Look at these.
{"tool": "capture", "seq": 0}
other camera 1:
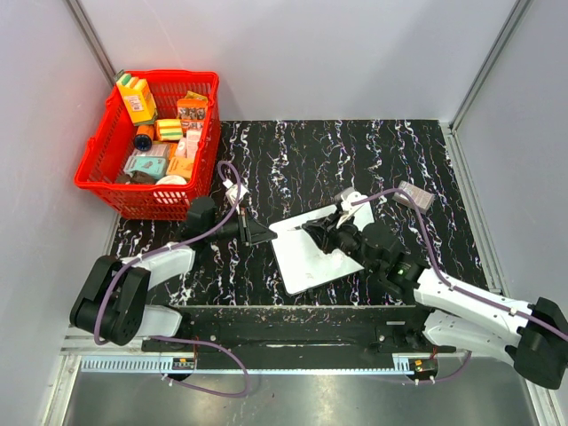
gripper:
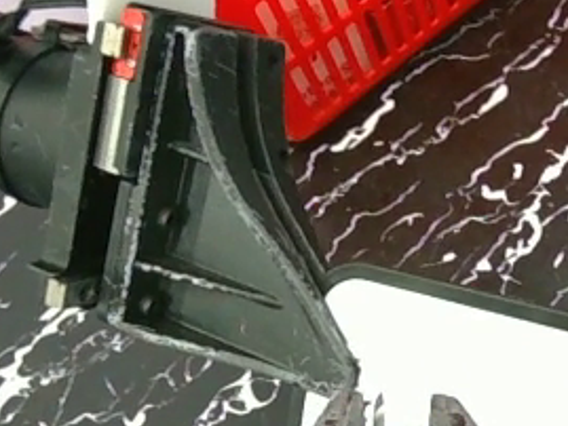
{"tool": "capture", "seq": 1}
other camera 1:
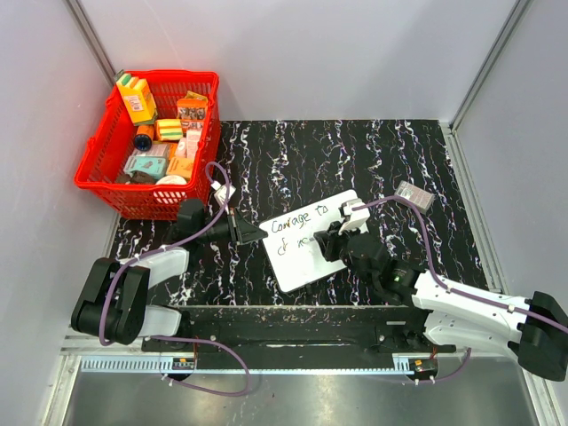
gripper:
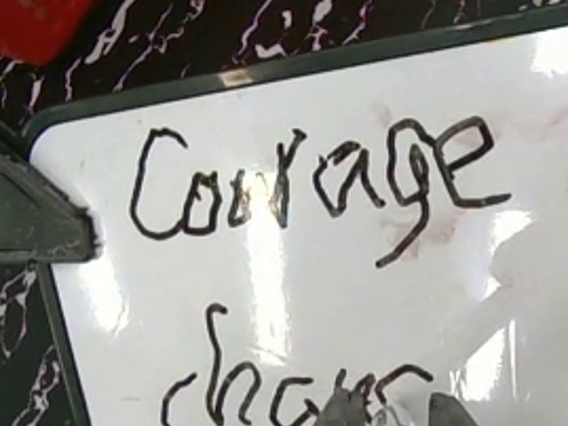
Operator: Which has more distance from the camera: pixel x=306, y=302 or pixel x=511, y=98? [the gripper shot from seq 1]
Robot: pixel x=306, y=302
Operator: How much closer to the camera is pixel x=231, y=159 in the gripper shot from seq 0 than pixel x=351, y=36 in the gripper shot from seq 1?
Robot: 155mm
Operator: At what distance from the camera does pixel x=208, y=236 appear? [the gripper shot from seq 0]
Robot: 273mm
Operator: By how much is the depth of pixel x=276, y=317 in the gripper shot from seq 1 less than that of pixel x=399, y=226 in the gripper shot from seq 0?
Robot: 234mm
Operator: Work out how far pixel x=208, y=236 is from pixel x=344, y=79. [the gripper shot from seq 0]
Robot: 276mm
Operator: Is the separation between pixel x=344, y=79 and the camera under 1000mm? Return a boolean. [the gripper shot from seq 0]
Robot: true
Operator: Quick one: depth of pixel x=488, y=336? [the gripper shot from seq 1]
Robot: 207mm
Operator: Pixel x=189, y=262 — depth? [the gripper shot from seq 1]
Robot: 243mm
